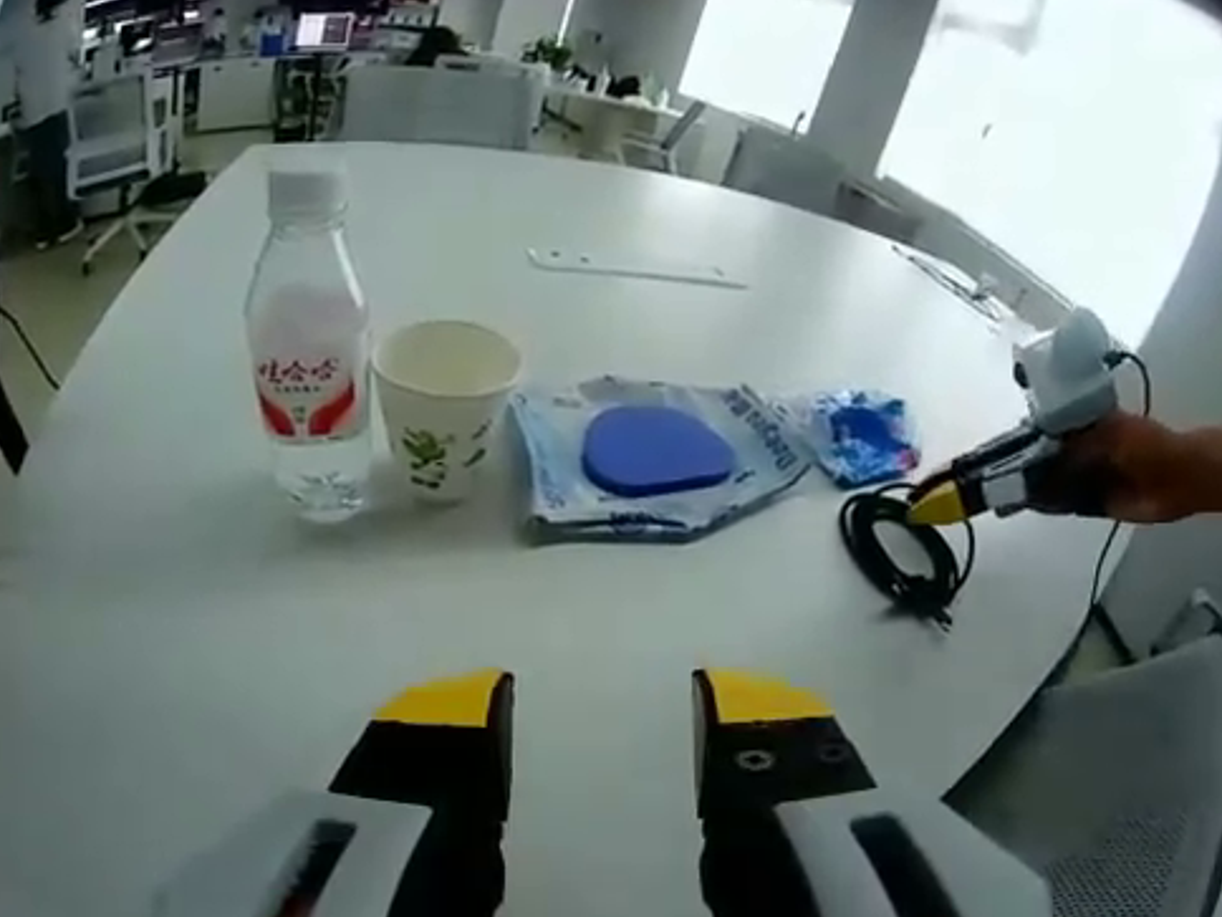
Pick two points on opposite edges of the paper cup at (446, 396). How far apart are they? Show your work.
Physical size ≈ 9.5 cm
Edge pixels: (446, 322), (446, 501)
Apparent size = 501 - 322 = 179 px
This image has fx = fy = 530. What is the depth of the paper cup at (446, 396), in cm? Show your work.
Depth = focal length · physical size / apparent size = 530 · 9.5 / 179 = 28.1 cm
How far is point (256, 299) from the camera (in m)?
0.166
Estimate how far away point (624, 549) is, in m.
0.290
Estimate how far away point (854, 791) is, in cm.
6.3
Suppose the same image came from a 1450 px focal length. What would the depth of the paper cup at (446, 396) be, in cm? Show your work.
Depth = focal length · physical size / apparent size = 1450 · 9.5 / 179 = 77.0 cm
